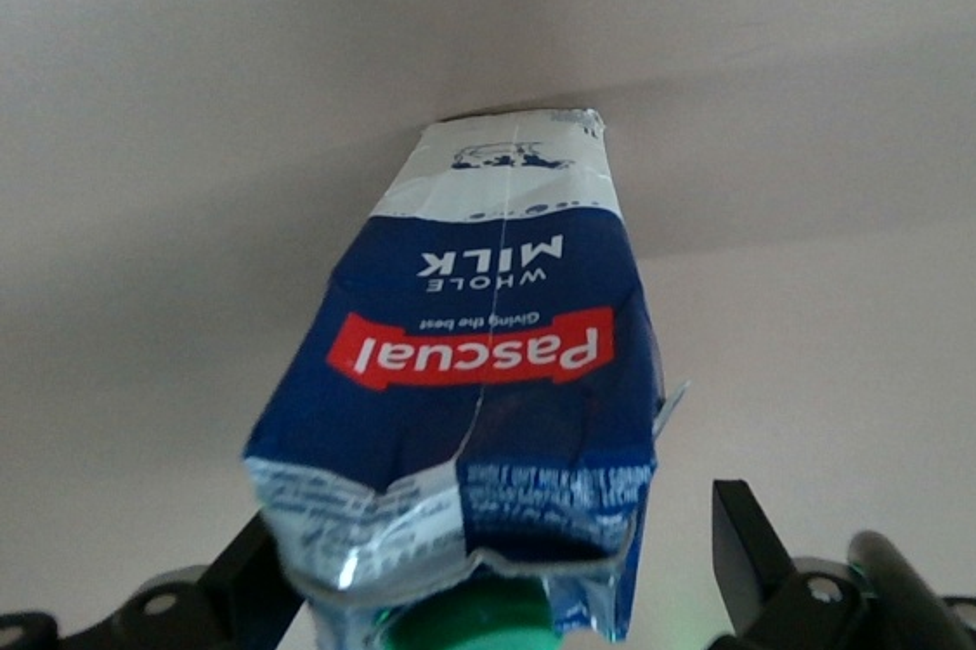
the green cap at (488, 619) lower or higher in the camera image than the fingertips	lower
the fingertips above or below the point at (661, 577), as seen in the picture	above
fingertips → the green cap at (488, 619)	54 mm
